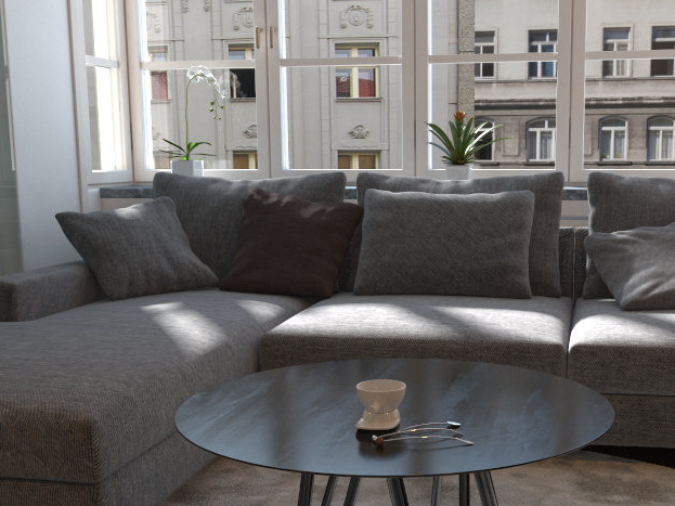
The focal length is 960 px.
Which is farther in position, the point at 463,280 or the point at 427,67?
the point at 427,67

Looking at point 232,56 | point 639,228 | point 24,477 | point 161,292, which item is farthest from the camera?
point 232,56

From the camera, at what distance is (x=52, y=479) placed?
2.12m

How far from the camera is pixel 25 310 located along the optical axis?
3.23 metres

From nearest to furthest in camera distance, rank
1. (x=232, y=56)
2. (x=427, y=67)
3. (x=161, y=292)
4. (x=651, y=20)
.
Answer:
(x=161, y=292)
(x=427, y=67)
(x=651, y=20)
(x=232, y=56)

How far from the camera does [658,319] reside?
295cm

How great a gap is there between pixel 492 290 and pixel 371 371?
136 centimetres

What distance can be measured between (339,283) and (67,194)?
1228mm

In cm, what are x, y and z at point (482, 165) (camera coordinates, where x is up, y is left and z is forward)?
(547, -907, 5972)

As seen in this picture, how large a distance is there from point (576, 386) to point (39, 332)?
1.66 m

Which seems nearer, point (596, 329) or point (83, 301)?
point (596, 329)

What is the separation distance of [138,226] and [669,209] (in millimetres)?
1984

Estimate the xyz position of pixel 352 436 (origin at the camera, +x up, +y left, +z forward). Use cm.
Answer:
(-32, -3, 166)

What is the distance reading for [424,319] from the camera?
120 inches

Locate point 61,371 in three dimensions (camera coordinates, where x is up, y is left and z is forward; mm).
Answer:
(-292, 675, 2398)

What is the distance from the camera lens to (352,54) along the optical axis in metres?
61.3

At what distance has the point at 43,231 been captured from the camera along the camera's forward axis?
400cm

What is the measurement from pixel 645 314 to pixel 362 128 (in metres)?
59.0

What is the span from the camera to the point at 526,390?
1949 mm

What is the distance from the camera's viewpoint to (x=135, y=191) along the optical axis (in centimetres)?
439

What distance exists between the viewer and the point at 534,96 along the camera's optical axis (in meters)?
58.1

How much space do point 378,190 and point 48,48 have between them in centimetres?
148

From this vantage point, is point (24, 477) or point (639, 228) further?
point (639, 228)
